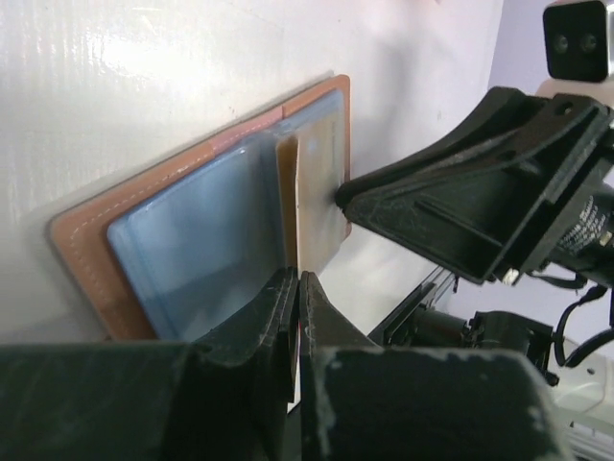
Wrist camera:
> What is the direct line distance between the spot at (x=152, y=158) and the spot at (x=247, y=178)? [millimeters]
Roughly 42 millimeters
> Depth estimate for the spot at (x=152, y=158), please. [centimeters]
Roughly 12.0 centimeters
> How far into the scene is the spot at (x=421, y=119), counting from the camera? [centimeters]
Roughly 34.8 centimeters
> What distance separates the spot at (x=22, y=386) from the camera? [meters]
Roughly 0.032 meters
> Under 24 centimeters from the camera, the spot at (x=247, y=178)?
Yes
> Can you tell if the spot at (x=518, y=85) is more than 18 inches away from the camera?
Yes
